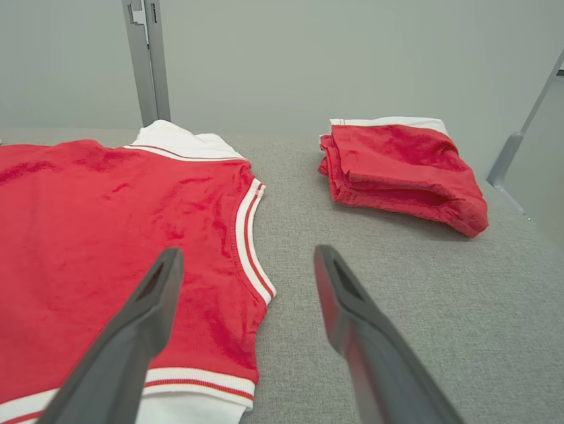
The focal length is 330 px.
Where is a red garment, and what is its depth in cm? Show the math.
Position in the image: (393, 165)
Endpoints: (320, 143), (476, 184)
Size in the image = √((476 - 320)² + (184 - 143)²) = 161 px
Physical size ≈ 16.3 cm
Depth = focal length × physical size / size in the image = 330 × 16.3 / 161 = 33.4 cm
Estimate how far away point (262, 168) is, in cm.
40.2
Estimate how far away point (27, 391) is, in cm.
20.3
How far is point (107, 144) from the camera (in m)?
0.452
